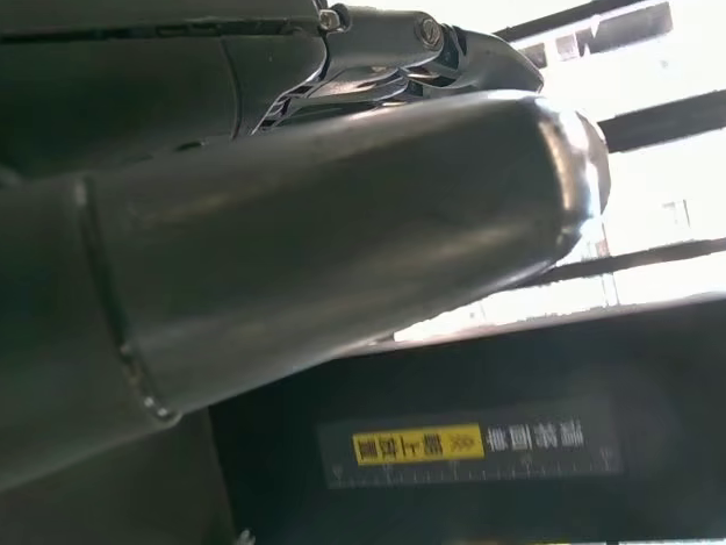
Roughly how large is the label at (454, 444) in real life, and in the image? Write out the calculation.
Real span ≈ 20.6 cm
Edges: (322, 453), (615, 435)
Apparent span = sqrt((615 - 322)^2 + (453 - 435)^2) = 294 px
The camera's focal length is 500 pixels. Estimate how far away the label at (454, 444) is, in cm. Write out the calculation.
Distance from the camera = focal length * real span / apparent span = 500 * 20.6 / 294 = 35.0 cm
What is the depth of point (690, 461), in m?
0.297
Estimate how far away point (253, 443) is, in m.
0.395
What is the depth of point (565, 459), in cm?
32.1
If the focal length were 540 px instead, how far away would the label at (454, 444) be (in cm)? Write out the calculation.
Distance from the camera = focal length * real span / apparent span = 540 * 20.6 / 294 = 37.8 cm
